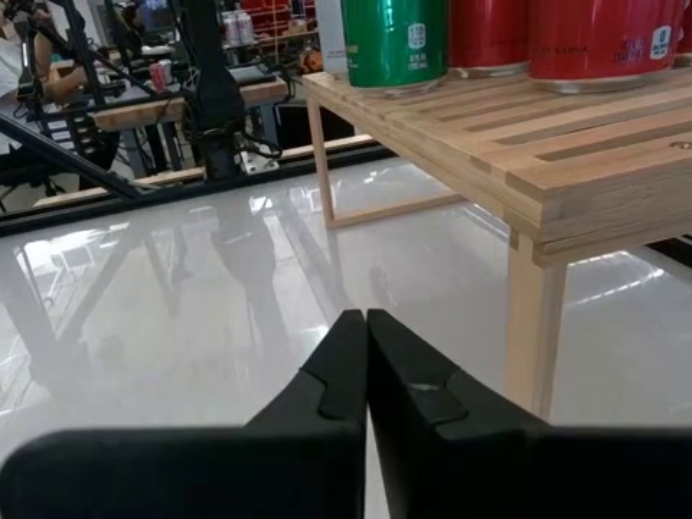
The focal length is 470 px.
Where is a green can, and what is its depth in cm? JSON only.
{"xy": [395, 28], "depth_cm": 27.2}
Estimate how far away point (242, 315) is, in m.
0.418
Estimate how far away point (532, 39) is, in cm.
23.7
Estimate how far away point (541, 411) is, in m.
0.179
